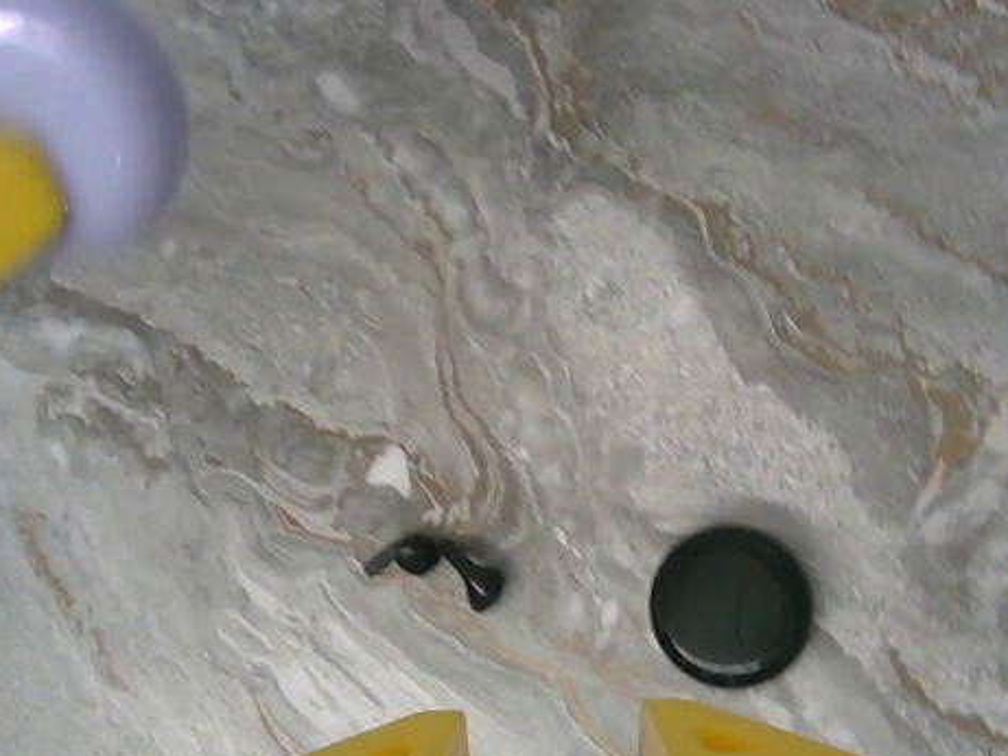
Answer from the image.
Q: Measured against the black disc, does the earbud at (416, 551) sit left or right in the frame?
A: left
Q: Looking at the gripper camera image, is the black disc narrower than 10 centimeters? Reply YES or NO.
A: YES
